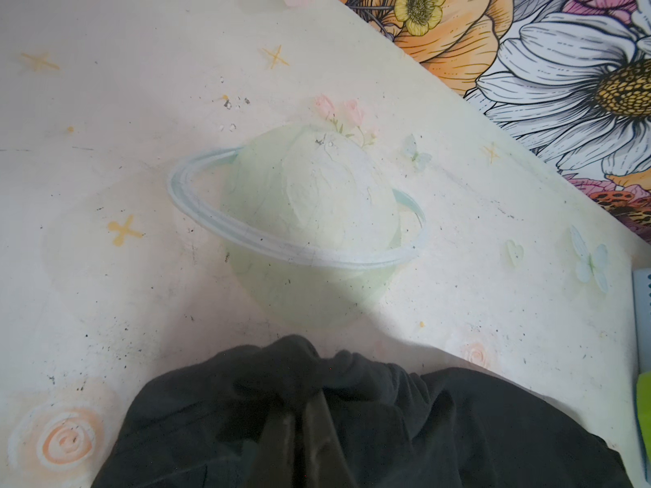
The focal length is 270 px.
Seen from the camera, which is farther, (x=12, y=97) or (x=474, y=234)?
(x=474, y=234)

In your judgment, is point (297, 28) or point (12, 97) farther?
point (297, 28)

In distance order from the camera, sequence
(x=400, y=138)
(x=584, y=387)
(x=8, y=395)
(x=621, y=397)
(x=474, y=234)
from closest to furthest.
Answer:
(x=8, y=395) < (x=400, y=138) < (x=474, y=234) < (x=584, y=387) < (x=621, y=397)

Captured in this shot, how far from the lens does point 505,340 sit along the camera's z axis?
37.1cm

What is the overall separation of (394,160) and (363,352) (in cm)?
20.5

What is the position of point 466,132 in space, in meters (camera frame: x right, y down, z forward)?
(0.196, -0.147, 0.403)

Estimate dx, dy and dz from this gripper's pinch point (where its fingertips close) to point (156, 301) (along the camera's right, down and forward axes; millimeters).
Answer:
(-120, -7, 105)

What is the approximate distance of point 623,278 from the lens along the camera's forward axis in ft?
1.74

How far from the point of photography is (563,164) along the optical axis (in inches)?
19.71

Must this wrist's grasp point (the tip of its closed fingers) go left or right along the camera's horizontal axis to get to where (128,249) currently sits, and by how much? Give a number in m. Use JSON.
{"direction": "left", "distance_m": 0.141}

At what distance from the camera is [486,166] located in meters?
0.41

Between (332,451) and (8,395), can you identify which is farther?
(8,395)

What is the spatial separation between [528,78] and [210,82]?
1.324 ft

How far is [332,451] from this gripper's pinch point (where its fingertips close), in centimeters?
3.2

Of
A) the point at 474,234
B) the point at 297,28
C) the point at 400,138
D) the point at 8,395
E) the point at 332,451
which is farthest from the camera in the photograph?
the point at 474,234

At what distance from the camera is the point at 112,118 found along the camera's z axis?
0.20 m

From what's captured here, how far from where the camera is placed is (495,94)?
1.354 feet

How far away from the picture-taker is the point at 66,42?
0.640 feet

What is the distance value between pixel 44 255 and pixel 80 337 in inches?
2.33

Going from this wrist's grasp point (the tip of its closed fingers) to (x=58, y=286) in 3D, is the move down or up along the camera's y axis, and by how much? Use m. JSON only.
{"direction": "up", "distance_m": 0.020}

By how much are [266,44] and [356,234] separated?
21.0 centimetres

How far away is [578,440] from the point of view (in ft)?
1.17

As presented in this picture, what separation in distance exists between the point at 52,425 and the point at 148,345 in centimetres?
6.7

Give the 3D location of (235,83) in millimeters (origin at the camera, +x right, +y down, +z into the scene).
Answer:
(-89, -147, 256)

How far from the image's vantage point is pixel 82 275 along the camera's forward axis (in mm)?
181

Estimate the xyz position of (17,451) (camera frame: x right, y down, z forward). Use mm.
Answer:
(-191, 120, 155)
